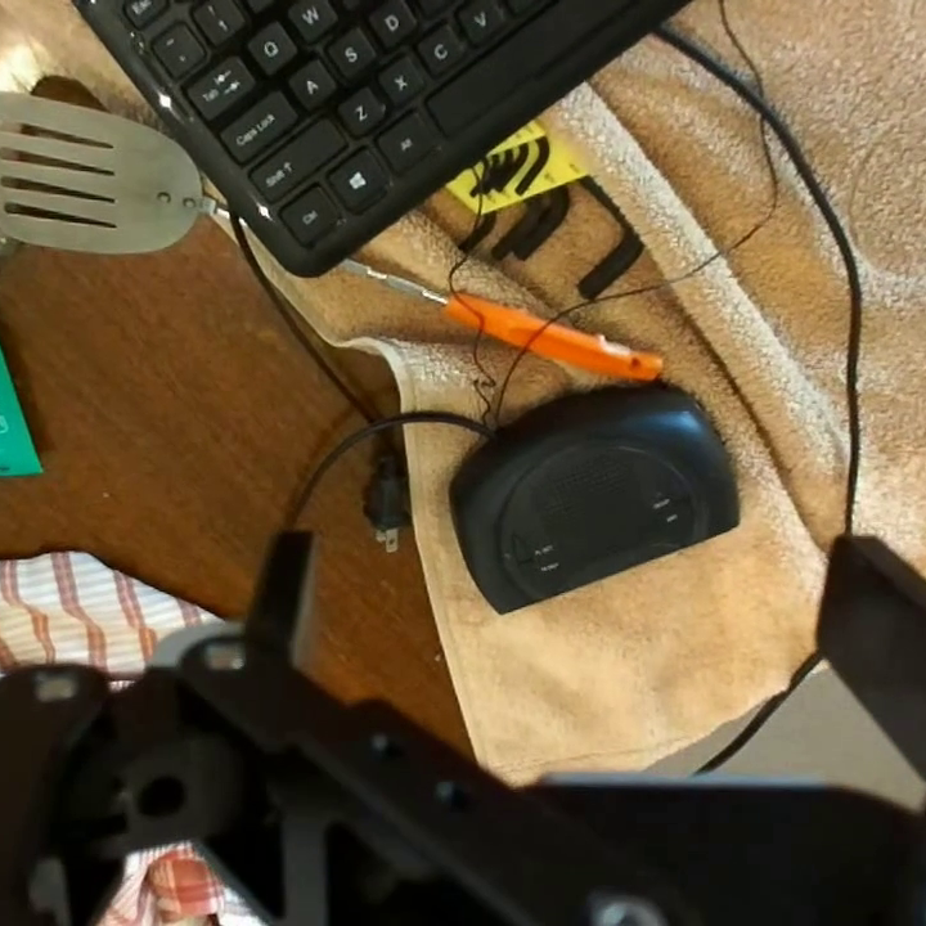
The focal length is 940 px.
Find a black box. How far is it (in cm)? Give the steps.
Pixel: (597, 499)
Edges: (457, 534), (719, 436)
Apparent size = √((719 - 457)² + (534 - 436)²) = 280 px
Actual size ≈ 13.3 cm
Distance = focal length × actual size / apparent size = 940 × 13.3 / 280 = 44.6 cm
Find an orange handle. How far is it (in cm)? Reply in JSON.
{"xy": [560, 336], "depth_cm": 42.8}
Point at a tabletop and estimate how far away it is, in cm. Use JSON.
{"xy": [161, 437], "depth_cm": 46.8}
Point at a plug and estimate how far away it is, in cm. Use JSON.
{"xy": [389, 499], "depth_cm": 47.2}
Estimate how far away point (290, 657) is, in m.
0.13
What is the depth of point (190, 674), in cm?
11.1
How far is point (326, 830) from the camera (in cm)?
9.4
